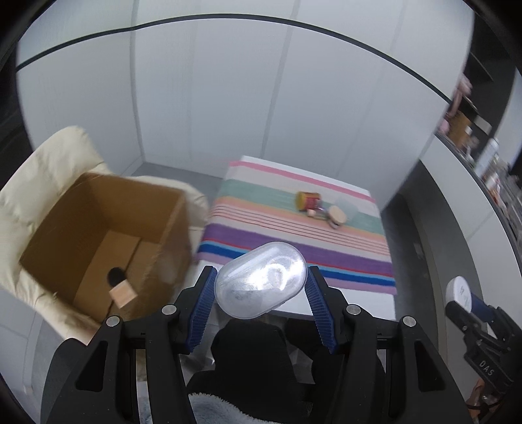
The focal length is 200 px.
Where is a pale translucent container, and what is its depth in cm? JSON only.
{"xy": [260, 280], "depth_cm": 12.0}
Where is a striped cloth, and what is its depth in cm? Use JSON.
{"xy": [254, 211], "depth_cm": 56.6}
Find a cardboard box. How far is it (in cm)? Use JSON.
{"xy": [109, 221], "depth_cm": 44.0}
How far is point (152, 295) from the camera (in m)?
0.25
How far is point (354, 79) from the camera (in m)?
0.68
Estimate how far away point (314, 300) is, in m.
0.10
